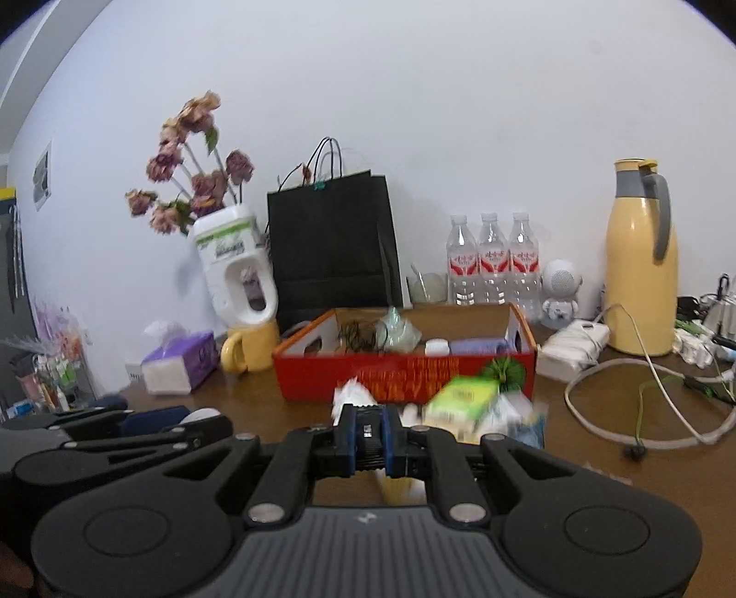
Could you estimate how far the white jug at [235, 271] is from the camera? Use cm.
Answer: ~55.2cm
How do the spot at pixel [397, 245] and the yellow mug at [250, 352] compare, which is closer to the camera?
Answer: the yellow mug at [250, 352]
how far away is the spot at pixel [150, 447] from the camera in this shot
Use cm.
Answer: ~11.7cm
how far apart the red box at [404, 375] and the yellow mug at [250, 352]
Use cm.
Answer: ~30.5cm
